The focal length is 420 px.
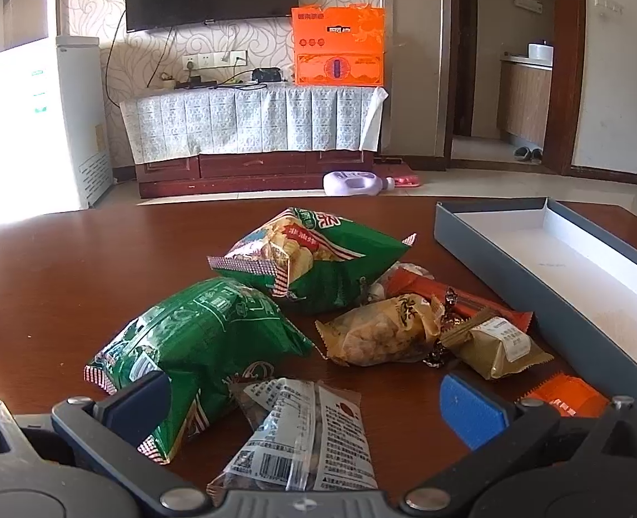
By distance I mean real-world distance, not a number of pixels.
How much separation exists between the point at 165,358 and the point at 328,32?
1.840 meters

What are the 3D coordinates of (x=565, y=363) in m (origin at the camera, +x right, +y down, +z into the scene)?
(0.190, 0.077, 0.272)

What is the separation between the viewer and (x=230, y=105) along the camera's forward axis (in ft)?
5.970

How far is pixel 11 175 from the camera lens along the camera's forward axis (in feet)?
5.356

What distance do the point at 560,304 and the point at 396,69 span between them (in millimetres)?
2226

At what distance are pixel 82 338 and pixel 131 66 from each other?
229.7 cm

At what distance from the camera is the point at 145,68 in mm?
2076

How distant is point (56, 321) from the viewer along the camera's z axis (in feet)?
1.028

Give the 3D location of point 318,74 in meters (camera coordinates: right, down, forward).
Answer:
(0.005, -0.859, 1.816)

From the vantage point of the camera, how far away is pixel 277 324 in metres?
0.227

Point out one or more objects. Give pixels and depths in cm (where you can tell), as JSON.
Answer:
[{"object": "brown wooden table", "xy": [30, 264], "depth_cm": 41.1}, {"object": "orange box", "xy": [338, 47], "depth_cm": 172.6}, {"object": "brown wrapped cake", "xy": [497, 347], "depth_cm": 24.9}, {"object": "tan peanut bag", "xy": [380, 333], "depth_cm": 26.7}, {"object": "clear printed packet", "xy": [308, 436]}, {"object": "white freezer", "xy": [58, 119], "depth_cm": 154.3}]

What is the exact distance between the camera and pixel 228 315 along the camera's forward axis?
0.721ft

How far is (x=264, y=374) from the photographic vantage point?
23.7 cm

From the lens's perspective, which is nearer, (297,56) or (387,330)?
(387,330)

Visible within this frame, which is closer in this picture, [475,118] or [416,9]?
[416,9]

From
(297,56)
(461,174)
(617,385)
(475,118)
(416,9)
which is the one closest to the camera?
(617,385)

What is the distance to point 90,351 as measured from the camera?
0.925 ft

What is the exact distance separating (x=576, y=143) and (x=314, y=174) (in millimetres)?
2027
